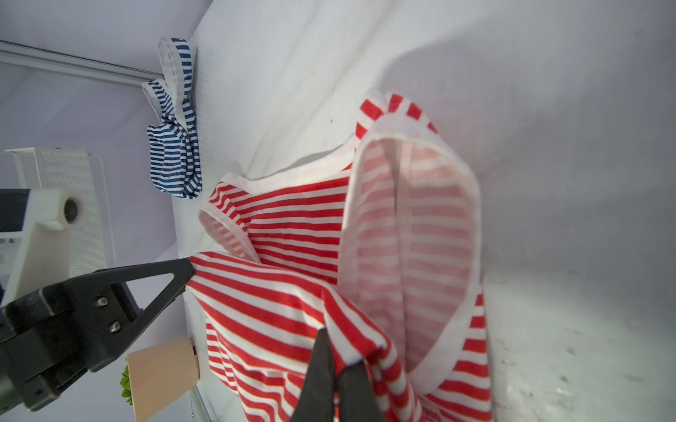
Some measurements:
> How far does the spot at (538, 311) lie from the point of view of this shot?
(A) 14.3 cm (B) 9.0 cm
B
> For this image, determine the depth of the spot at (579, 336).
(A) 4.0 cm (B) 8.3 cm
B
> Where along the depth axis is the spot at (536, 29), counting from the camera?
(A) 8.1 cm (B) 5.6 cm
A
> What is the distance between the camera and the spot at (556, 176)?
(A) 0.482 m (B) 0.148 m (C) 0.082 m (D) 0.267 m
C
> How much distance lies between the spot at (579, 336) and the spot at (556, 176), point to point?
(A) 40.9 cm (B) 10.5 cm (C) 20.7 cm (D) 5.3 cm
D
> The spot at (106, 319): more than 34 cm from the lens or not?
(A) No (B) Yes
A
